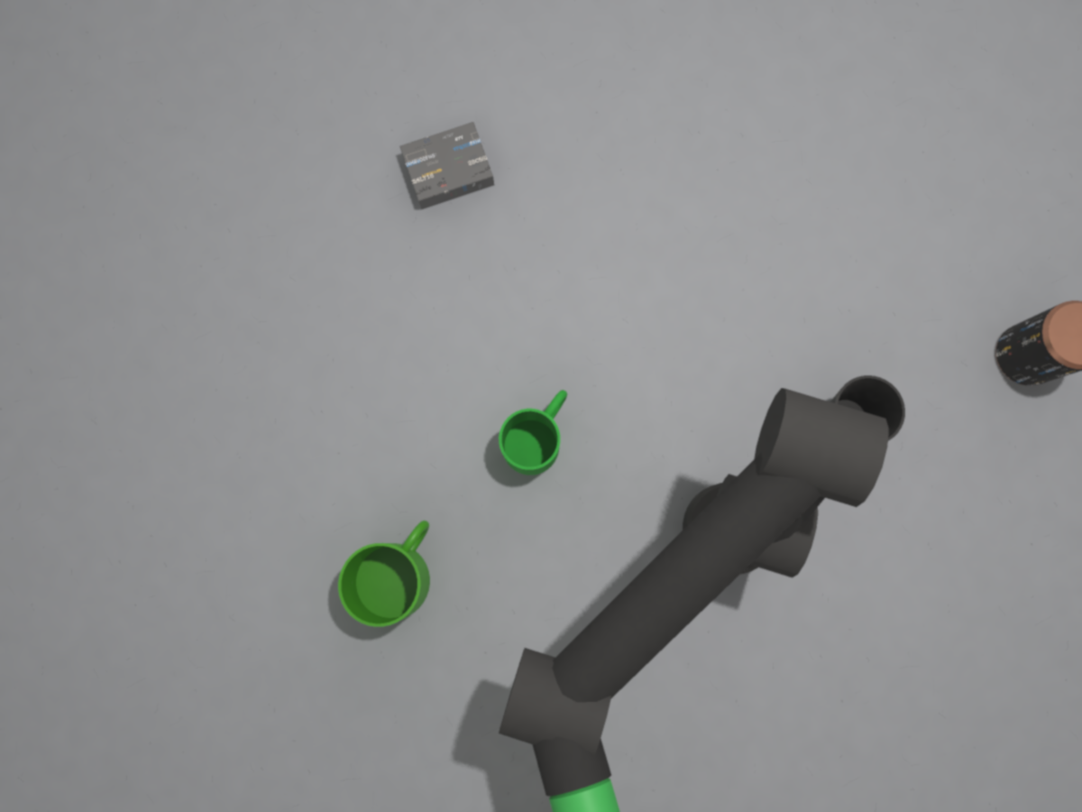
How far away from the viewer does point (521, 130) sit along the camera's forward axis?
1112 millimetres

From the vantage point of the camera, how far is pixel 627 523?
104.0 centimetres

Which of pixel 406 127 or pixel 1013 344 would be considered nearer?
pixel 1013 344

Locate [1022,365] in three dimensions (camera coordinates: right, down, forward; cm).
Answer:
(53.6, -4.5, 101.8)

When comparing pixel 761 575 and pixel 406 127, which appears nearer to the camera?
pixel 761 575

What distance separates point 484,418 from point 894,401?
452mm

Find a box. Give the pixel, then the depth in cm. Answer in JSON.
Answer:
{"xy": [447, 165], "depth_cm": 107.5}

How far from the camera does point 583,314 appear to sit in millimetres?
1077

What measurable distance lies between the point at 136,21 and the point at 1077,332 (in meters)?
1.150

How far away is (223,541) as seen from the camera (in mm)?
1039

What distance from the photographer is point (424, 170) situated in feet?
3.525

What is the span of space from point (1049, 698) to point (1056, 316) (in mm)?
420

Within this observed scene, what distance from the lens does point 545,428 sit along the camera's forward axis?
105.3 centimetres

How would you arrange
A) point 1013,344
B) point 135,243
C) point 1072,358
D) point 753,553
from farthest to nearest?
1. point 135,243
2. point 1013,344
3. point 1072,358
4. point 753,553

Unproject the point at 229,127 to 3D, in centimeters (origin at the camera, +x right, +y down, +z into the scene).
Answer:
(-37.9, -33.8, 111.4)

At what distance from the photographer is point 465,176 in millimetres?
1073

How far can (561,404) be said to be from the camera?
1.032 metres

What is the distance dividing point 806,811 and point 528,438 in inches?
19.96
